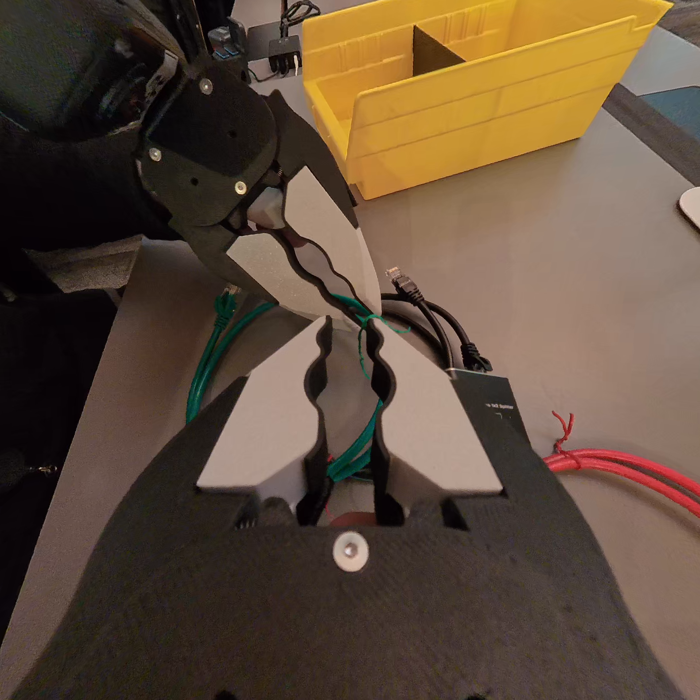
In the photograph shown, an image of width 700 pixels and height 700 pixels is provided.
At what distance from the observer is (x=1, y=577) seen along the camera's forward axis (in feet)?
0.619

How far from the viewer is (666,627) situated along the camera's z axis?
144 mm

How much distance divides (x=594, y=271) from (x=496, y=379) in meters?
0.154

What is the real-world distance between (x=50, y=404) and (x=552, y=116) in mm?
543

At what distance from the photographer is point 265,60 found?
688 millimetres

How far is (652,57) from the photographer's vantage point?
407mm

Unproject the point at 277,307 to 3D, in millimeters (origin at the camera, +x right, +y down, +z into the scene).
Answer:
(-67, -39, 271)

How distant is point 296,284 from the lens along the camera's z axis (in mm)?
174

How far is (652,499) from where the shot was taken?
0.170m

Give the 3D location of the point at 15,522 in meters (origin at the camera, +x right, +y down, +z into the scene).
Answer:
(-0.230, 0.118, 0.201)

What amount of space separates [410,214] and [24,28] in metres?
0.290

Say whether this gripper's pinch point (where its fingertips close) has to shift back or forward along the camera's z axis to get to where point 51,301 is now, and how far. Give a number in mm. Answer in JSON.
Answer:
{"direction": "forward", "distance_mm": 145}

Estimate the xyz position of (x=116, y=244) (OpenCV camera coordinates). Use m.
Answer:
(-1.165, -0.526, 1.468)

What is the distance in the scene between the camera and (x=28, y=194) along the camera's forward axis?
0.218 m

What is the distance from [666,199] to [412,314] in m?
0.274

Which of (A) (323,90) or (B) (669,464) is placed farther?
(A) (323,90)

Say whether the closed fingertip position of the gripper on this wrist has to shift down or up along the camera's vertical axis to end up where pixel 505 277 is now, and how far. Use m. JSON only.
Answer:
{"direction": "up", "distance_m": 0.048}

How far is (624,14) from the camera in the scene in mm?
273

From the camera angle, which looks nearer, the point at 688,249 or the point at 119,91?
the point at 119,91

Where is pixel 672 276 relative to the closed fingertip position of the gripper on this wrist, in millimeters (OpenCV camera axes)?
(262, -45, 87)

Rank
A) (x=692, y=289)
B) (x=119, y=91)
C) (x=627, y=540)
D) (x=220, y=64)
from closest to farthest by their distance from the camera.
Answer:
(x=119, y=91)
(x=220, y=64)
(x=627, y=540)
(x=692, y=289)

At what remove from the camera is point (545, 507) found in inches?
2.37

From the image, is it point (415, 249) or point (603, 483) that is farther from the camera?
point (415, 249)

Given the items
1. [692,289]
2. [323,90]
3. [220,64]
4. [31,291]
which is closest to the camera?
[220,64]

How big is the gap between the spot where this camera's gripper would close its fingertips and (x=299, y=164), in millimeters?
85

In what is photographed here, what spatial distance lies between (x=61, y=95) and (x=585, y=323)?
303 mm

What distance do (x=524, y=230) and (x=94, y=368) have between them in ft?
1.450
